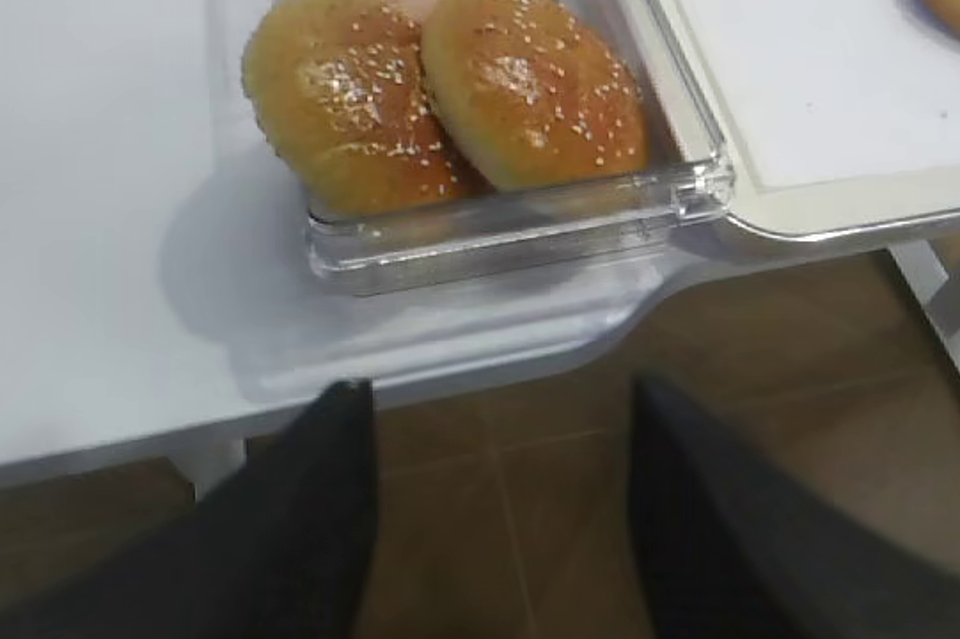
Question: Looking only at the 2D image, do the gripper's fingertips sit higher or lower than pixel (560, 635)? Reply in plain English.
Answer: In the 2D image, the gripper's fingertips appear higher than pixel (560, 635).

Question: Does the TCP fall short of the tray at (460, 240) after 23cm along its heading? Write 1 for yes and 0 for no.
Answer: 0

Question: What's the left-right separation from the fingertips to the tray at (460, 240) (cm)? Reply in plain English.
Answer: The left/right displacement of the tray at (460, 240) relative to the tool tip is 1.0cm left.

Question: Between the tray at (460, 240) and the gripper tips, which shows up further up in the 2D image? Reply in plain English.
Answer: The tray at (460, 240) is further up in the 2D image.

